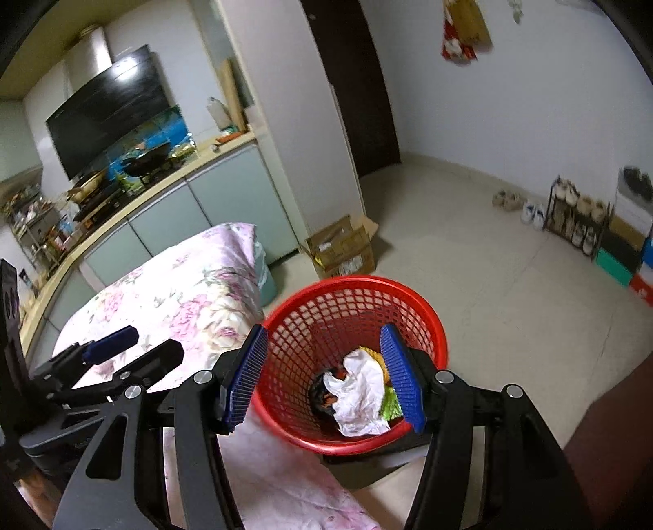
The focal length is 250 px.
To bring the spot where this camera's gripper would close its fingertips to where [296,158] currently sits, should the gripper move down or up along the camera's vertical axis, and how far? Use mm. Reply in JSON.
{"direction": "up", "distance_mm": 478}

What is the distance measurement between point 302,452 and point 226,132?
64.60 inches

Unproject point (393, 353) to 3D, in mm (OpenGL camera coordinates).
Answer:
(29, -36, -99)

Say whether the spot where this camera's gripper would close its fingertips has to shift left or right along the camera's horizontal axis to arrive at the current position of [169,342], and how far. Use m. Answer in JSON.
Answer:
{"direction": "left", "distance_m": 0.095}

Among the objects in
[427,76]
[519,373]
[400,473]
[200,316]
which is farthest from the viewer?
[427,76]

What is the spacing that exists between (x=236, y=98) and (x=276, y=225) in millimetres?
719

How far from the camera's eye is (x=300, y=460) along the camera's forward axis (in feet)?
0.583

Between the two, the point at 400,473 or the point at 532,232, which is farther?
the point at 532,232

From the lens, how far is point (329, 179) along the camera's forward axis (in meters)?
1.060

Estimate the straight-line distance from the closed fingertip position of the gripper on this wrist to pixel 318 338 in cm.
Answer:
21.7

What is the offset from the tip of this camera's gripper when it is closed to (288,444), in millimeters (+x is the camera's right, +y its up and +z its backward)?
(-34, -124, -57)

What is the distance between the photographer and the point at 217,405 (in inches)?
2.64

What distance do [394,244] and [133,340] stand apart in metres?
1.323

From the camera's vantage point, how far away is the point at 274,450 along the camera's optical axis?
17.2cm

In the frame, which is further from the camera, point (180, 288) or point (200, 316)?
point (180, 288)

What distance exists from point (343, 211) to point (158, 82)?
1.385 m

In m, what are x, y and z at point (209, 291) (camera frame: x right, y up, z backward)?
(-0.166, -0.035, -0.339)

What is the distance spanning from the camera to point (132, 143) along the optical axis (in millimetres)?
1121

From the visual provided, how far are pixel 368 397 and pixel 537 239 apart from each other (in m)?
1.414

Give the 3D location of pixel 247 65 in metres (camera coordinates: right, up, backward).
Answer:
(-0.276, 0.734, -0.659)

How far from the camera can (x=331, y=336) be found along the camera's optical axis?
344mm

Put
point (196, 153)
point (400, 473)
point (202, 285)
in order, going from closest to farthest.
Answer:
point (400, 473), point (202, 285), point (196, 153)

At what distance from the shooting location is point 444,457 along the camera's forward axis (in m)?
0.043

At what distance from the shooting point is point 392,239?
1.388m

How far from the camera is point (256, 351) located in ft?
0.328

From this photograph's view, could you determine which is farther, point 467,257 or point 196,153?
point 196,153

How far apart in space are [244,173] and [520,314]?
1417 mm
